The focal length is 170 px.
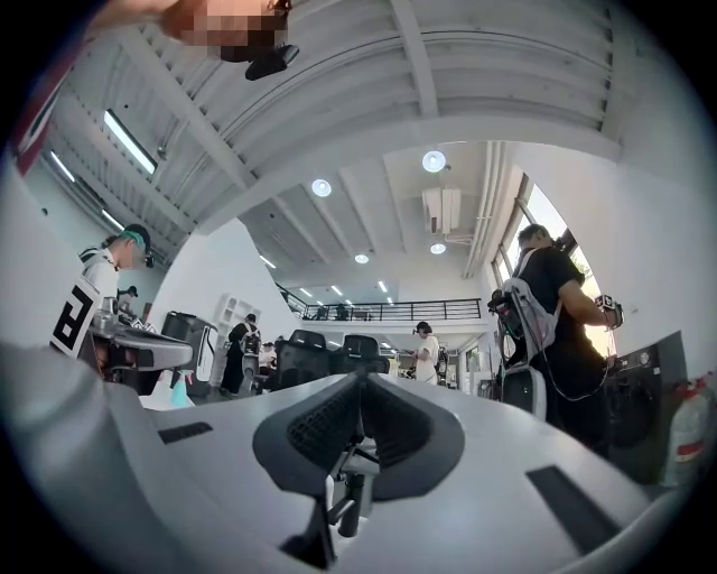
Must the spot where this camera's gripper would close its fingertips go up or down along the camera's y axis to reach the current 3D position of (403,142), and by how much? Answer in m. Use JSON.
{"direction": "up", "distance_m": 1.201}

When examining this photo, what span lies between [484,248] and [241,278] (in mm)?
7309

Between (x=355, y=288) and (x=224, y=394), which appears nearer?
(x=224, y=394)

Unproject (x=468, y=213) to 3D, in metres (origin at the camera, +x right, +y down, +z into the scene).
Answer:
(3.468, -2.500, 4.764)

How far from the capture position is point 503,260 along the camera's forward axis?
14.138ft

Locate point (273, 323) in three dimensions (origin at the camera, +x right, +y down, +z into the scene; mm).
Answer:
(-2597, 988, 4514)

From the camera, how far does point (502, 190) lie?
3105mm

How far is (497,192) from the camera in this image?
322.7 cm

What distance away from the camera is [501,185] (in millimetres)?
3029

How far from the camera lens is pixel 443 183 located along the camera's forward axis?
4.283 metres

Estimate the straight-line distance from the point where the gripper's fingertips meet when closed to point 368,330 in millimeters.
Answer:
6909

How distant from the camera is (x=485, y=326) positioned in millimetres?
5260

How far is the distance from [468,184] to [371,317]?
609.0cm

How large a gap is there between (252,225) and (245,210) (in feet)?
20.698

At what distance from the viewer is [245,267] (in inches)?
150.30

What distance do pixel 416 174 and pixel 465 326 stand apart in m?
5.440

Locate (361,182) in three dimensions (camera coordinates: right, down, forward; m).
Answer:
(-0.073, -3.592, 5.099)

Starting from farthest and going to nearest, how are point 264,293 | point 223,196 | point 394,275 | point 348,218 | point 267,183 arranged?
point 394,275, point 348,218, point 264,293, point 223,196, point 267,183

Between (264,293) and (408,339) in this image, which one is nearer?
(264,293)

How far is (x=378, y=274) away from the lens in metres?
7.835

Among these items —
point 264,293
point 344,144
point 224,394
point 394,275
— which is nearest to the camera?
point 344,144

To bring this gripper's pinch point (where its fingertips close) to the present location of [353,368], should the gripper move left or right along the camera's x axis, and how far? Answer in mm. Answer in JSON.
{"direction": "left", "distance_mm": 75}

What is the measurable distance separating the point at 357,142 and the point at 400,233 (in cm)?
606.4

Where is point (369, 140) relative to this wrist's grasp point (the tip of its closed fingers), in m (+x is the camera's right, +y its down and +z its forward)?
(0.051, -1.222, 0.967)

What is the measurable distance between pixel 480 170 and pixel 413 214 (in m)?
2.656

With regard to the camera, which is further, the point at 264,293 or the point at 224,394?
the point at 264,293

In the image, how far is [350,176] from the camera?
495.9 cm
